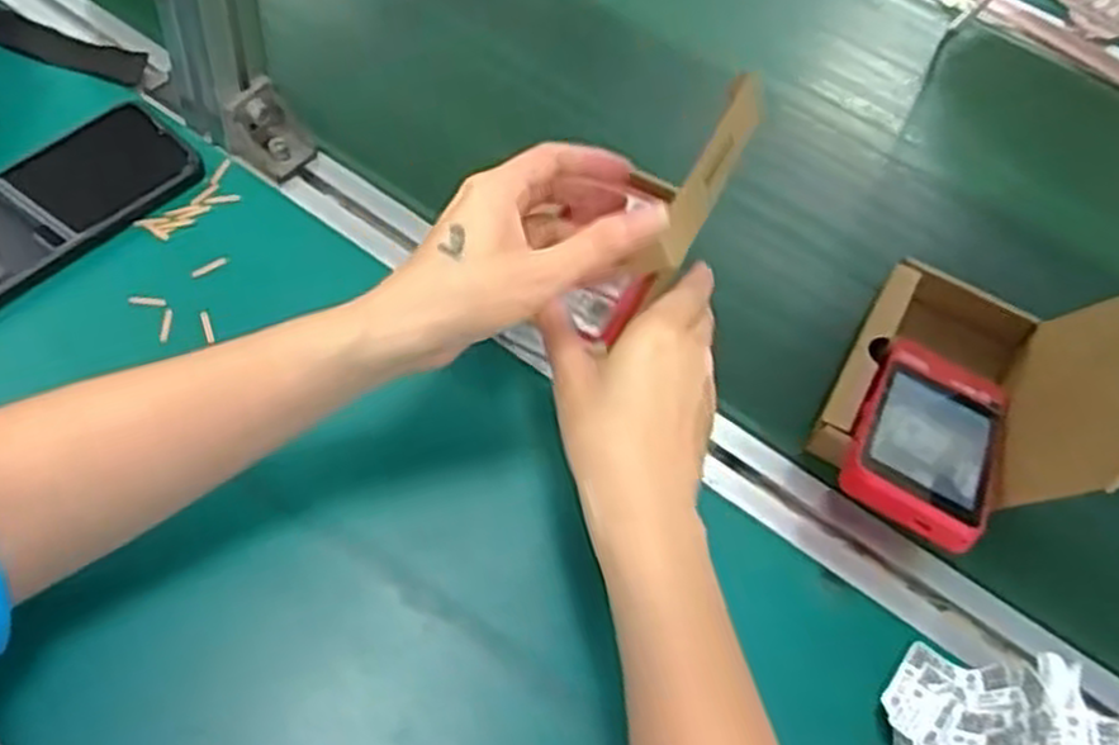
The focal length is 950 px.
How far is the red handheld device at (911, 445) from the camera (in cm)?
46.7
